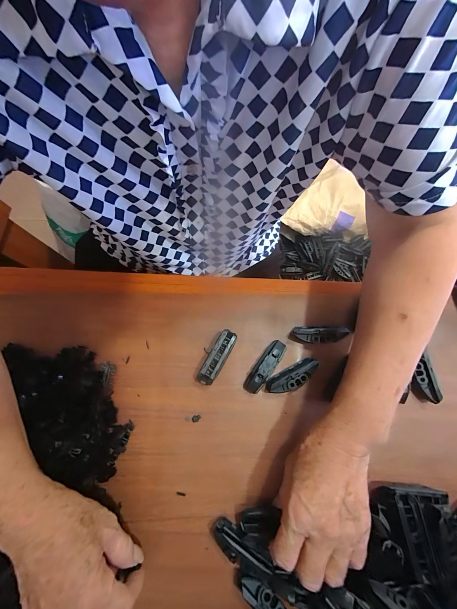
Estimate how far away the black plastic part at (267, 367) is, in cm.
30.5
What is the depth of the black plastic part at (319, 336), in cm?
31.4
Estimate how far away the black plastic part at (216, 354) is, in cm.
30.9
